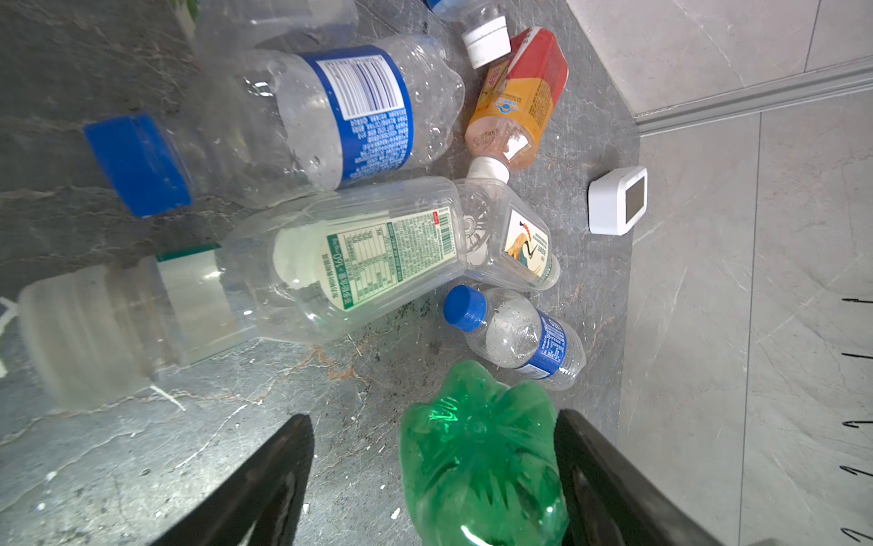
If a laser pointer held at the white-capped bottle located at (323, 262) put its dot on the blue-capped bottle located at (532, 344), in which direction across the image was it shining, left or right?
right
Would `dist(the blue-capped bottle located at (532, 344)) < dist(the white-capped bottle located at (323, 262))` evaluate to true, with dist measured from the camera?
no
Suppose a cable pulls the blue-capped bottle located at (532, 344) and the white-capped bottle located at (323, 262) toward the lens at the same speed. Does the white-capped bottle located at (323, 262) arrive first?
yes
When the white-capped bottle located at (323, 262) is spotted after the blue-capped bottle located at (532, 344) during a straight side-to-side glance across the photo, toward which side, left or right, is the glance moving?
left
